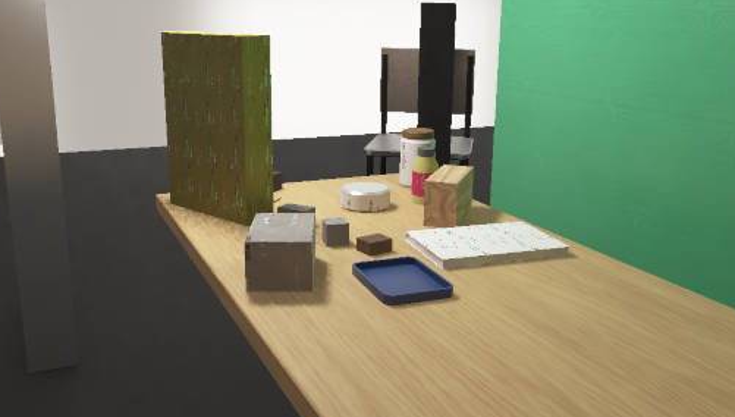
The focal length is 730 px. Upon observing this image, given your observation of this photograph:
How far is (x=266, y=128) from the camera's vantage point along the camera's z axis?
113.6 centimetres

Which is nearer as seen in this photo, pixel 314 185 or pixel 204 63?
pixel 204 63

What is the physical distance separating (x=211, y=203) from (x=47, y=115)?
977 millimetres

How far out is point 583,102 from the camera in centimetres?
135.5

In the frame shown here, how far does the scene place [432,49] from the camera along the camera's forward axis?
2.715m

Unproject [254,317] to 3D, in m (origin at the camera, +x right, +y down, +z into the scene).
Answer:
(-0.124, 0.119, 0.803)

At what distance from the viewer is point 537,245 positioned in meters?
1.020

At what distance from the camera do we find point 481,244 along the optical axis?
1023 millimetres

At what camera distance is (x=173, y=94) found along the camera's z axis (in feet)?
3.945

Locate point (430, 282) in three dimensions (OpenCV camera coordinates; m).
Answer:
(0.078, 0.091, 0.907)

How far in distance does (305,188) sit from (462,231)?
1.334 feet

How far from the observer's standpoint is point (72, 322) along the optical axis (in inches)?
82.22

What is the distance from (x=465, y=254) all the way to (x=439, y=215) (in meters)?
0.175

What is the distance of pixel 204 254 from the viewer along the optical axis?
1.008m

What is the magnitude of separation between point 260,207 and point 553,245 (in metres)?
0.451

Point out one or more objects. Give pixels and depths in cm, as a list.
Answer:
- cube (335,232): 104.6 cm
- box (219,122): 113.9 cm
- tray (402,281): 91.0 cm
- block (374,244): 101.1 cm
